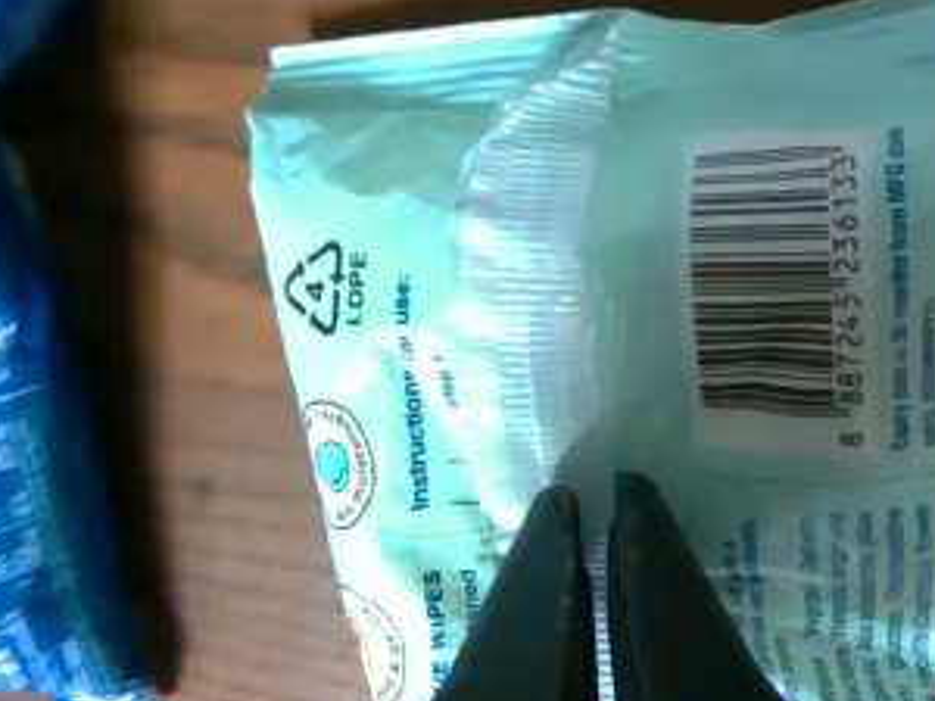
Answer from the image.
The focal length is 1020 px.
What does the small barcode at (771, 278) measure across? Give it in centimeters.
1.6cm
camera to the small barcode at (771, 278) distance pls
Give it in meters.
0.103m
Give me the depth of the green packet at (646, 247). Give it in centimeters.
10.6cm
